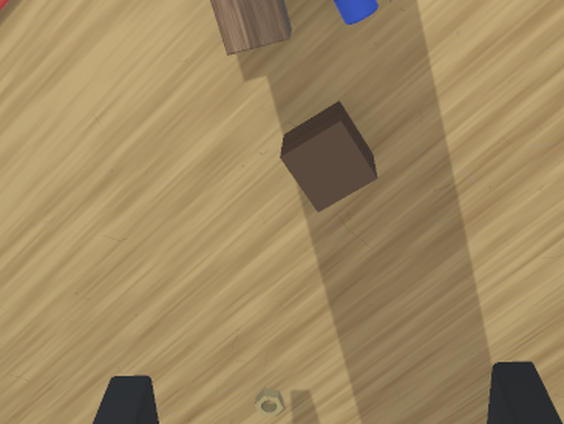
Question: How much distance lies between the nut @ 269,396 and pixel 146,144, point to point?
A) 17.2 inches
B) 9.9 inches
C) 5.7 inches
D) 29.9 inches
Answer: C

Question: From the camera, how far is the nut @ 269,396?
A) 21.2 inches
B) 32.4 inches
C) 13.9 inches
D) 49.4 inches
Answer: C

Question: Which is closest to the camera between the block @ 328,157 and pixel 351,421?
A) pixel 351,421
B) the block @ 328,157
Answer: B

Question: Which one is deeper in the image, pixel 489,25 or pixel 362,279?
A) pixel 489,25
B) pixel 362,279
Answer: B

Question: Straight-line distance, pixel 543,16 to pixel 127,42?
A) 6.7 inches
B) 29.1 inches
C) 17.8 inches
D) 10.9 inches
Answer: A

